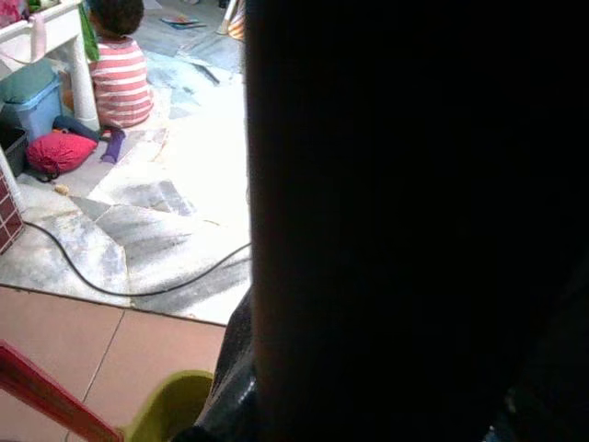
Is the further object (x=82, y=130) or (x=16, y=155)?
(x=82, y=130)

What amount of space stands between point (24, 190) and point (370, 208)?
1.22 m

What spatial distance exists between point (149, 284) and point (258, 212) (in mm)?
929

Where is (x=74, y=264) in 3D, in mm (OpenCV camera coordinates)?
(-535, 115, 906)

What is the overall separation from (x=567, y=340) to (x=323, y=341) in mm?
73

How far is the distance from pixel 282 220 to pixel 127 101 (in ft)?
4.40

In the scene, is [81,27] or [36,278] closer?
[36,278]

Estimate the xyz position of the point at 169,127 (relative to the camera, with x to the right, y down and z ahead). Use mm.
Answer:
(-454, -328, 1363)

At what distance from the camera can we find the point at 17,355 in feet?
0.84

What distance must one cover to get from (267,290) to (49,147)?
1.22 meters

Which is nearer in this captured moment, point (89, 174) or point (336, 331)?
point (336, 331)

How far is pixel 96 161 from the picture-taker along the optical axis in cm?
115.5

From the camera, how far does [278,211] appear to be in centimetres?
6.5

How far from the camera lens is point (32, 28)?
865 mm

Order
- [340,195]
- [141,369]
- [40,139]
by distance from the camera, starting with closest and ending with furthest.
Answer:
[340,195] → [141,369] → [40,139]

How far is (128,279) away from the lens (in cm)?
91.2

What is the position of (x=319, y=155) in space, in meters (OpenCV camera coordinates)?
(0.004, -0.010, 0.061)

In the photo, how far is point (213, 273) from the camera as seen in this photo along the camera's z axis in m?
0.97

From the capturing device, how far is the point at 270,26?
59 millimetres

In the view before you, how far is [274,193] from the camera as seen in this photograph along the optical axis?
0.06 m

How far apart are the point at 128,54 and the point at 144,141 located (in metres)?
0.27

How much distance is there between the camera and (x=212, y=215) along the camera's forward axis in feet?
3.64

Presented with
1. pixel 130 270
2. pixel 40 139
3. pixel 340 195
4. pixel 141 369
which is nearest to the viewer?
pixel 340 195
